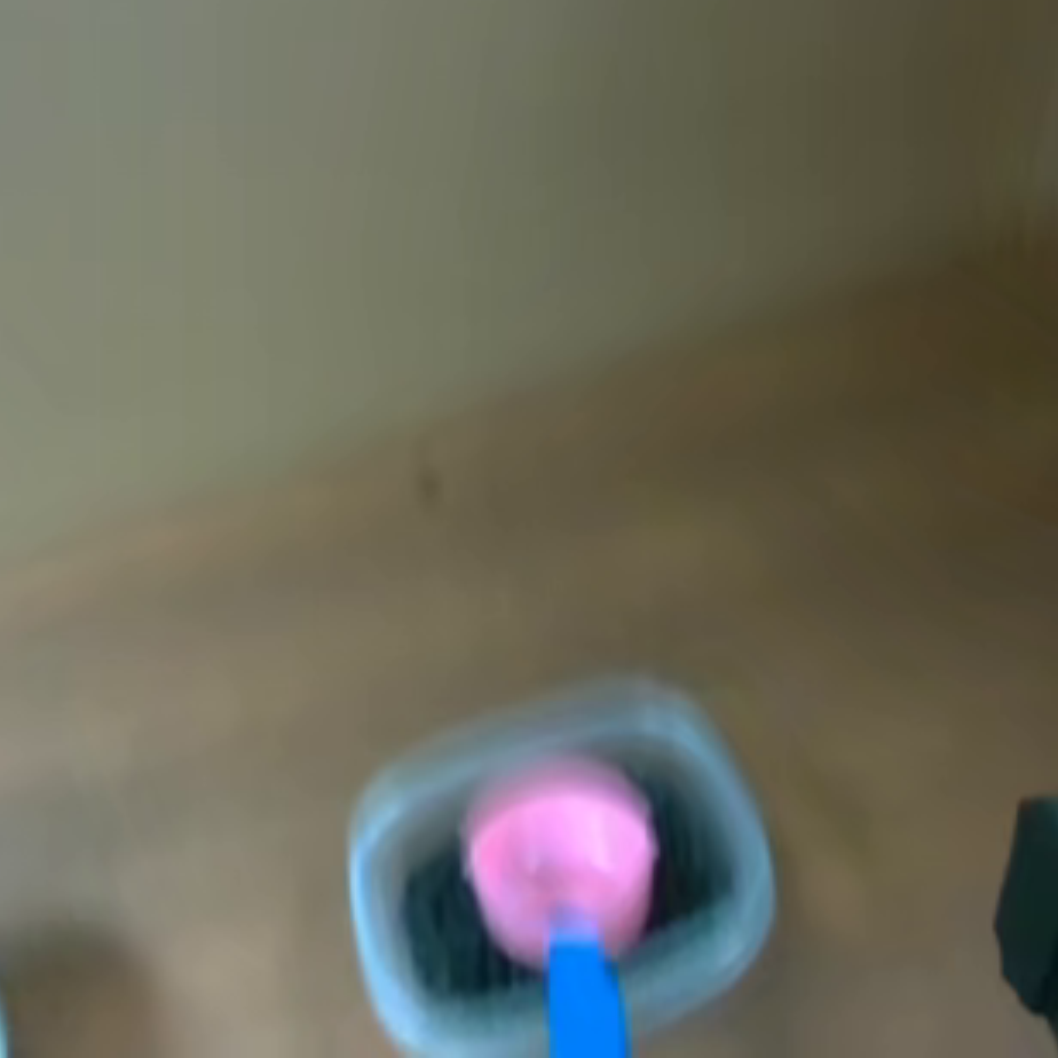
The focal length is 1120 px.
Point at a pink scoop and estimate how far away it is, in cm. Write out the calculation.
Pixel: (558, 833)
Edges: (472, 877), (655, 845)
Apparent size = sqrt((655 - 472)^2 + (877 - 845)^2) = 186 px
Real size: about 7.5 cm
Depth = focal length * real size / apparent size = 1120 * 7.5 / 186 = 45.2 cm
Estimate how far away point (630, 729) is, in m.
0.483
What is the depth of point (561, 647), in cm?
59.4
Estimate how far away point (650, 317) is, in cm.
74.6
